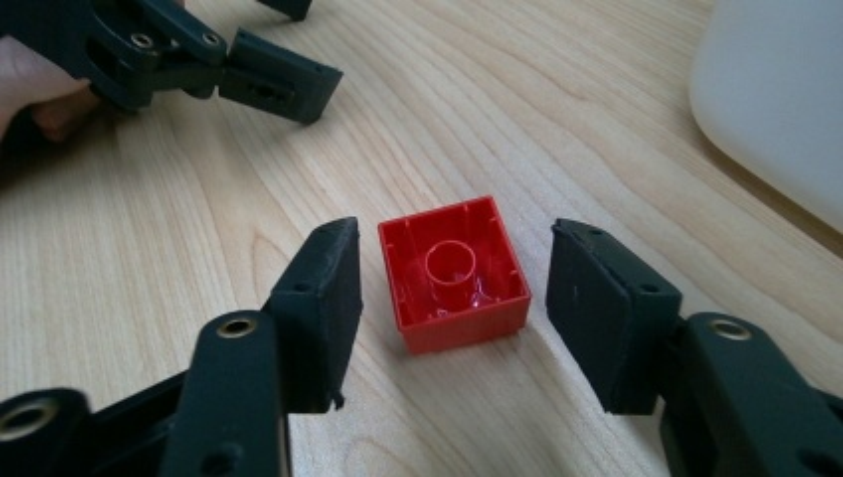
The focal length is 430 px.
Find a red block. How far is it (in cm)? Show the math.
Pixel: (458, 283)
Opposite edges: (438, 208), (472, 343)
Apparent size = sqrt((472 - 438)^2 + (343 - 208)^2) = 139 px
Actual size ≈ 3.7 cm
Depth = focal length * actual size / apparent size = 430 * 3.7 / 139 = 11.4 cm
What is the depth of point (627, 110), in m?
0.156
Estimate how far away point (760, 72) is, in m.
0.108
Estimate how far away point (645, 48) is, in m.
0.173
